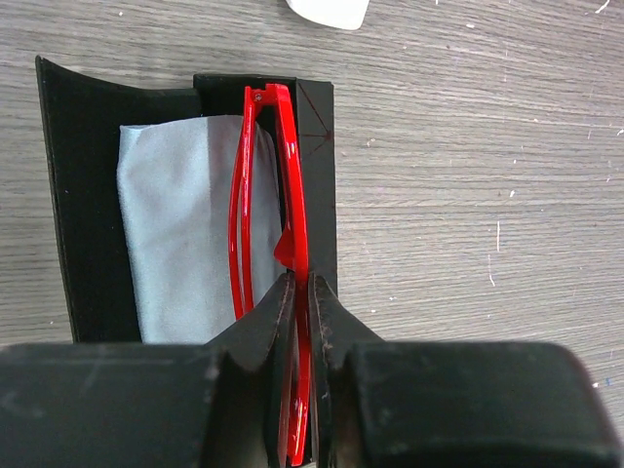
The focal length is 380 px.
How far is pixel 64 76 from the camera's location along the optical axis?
0.100m

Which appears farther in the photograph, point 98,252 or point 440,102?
point 440,102

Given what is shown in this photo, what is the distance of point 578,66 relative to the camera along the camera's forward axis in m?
0.210

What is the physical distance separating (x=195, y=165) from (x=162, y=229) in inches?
1.01

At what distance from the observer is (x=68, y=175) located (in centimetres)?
10.2

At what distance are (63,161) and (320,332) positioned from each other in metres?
0.081

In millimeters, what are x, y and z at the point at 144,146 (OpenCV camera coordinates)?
(-53, -30, 124)

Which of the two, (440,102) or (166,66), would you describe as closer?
(166,66)

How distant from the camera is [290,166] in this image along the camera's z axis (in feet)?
0.398

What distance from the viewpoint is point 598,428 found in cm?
3.0

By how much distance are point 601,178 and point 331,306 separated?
22.2 cm

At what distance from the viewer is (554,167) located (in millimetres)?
219

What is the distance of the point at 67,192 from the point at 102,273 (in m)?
0.027

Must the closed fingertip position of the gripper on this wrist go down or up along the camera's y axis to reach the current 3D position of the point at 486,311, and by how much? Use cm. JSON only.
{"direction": "down", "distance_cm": 2.5}

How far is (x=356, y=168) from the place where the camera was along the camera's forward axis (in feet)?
0.593

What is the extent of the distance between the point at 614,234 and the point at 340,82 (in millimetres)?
212

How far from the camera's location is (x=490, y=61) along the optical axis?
192 millimetres

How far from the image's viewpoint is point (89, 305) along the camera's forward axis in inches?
4.51

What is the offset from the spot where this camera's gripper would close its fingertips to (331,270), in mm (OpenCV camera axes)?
(12, -6, -6)

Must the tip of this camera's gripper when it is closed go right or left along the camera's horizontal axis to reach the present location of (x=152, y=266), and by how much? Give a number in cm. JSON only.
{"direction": "left", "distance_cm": 5.2}

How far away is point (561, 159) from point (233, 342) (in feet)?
0.735

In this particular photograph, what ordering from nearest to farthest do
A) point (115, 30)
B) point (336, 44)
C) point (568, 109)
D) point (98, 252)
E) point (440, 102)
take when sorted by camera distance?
point (98, 252)
point (115, 30)
point (336, 44)
point (440, 102)
point (568, 109)

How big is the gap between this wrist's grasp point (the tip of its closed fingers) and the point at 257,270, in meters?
0.018

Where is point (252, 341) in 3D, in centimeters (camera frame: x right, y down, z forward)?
(-1.2, 2.2, 8.3)

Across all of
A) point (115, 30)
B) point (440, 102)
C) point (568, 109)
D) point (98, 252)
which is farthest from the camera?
point (568, 109)

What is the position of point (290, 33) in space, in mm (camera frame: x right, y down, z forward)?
(-7, -86, 159)

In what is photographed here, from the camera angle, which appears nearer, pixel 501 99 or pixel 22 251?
pixel 22 251
